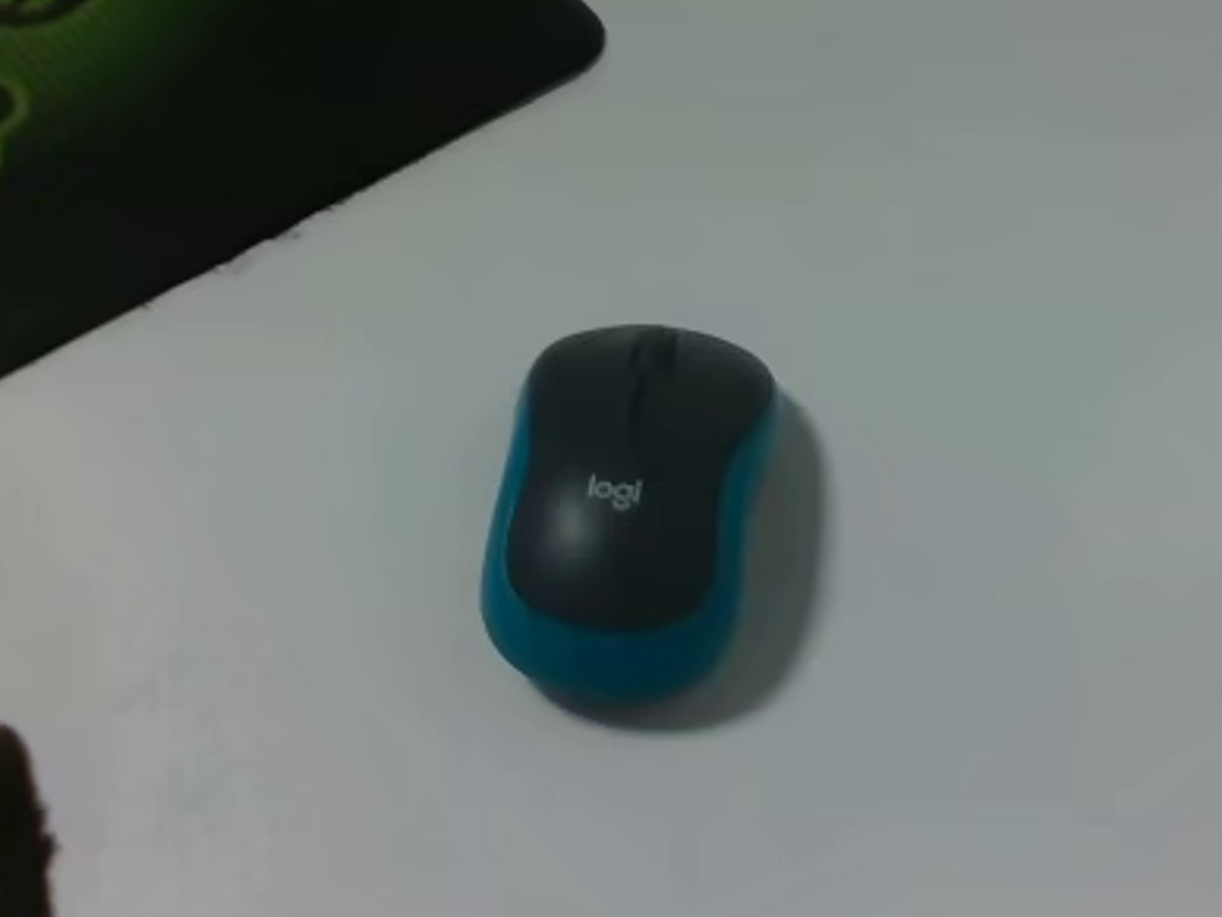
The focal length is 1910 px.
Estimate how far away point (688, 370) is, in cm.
42.0
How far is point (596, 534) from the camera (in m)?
0.385
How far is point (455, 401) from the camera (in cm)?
45.5
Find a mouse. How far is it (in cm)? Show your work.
Location: (644, 420)
Opposite edges: (501, 489), (745, 539)
Apparent size = √((745 − 501)² + (539 − 489)²) = 249 px
True size ≈ 5.2 cm
Distance = focal length × true size / apparent size = 1910 × 5.2 / 249 = 39.9 cm
